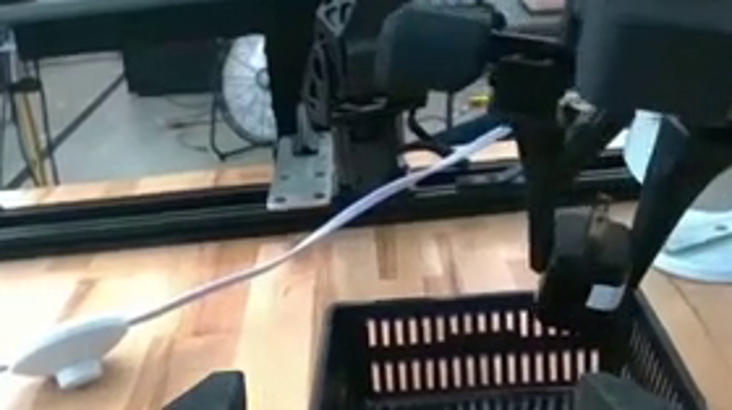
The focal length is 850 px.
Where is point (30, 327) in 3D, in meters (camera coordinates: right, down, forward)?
(-0.218, 0.080, 0.536)

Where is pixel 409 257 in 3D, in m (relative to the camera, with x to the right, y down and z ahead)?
(0.029, 0.037, 0.592)

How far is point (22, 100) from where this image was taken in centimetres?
109.4

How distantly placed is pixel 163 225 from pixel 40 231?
100 millimetres

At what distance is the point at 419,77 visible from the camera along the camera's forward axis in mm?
314

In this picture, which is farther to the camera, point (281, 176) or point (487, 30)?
point (281, 176)

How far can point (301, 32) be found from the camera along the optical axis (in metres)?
0.97

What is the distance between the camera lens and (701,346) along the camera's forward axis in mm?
455

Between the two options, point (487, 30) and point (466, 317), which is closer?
point (487, 30)

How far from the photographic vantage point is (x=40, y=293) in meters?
0.59

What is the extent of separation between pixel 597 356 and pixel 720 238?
0.537ft

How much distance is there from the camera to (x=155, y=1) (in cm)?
95.8

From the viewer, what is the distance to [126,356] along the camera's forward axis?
0.49 metres

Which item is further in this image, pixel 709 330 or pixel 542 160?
pixel 709 330

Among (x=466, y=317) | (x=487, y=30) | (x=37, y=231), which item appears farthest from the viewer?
(x=37, y=231)

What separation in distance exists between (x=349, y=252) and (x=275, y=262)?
64 mm

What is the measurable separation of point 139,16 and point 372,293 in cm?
56.5

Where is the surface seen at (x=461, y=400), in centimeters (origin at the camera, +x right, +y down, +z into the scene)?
(4.9, 10.1, 43.3)

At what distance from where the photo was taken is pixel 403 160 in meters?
0.65

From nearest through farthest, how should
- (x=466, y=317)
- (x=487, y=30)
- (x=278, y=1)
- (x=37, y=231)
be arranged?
(x=487, y=30) → (x=466, y=317) → (x=37, y=231) → (x=278, y=1)

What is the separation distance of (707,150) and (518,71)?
0.07m

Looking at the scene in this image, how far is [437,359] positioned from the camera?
0.44 metres

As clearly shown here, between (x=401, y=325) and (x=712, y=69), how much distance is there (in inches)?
8.85
